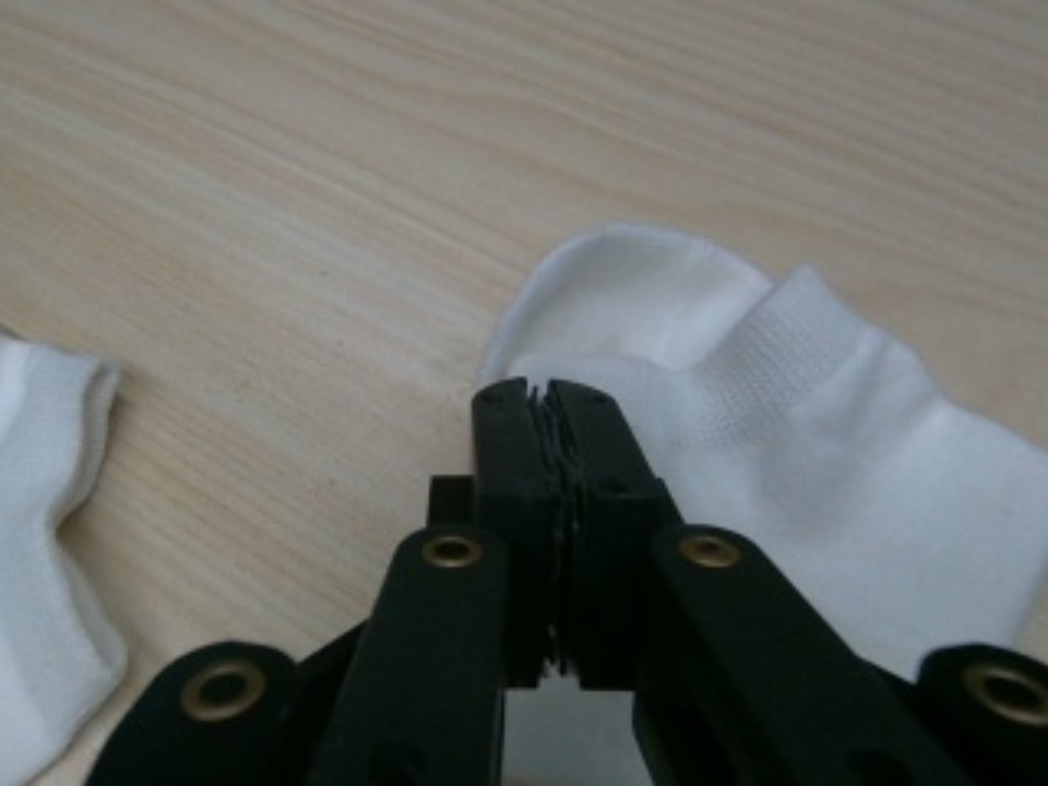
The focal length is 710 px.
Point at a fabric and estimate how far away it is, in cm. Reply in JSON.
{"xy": [912, 512], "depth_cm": 9.8}
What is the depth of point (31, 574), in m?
0.116
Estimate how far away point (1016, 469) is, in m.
0.099
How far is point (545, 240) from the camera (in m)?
0.157
